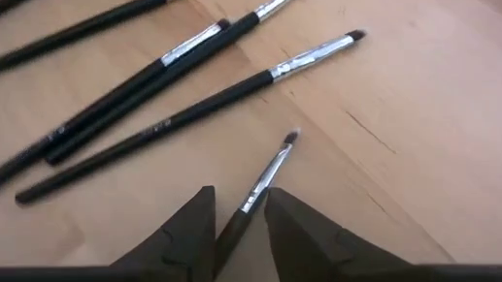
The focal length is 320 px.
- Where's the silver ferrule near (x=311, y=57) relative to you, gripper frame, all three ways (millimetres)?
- 29 mm to the right; 45 mm up; 39 mm forward
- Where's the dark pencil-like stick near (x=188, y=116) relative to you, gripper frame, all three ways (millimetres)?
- 20 mm to the left; 25 mm up; 19 mm forward
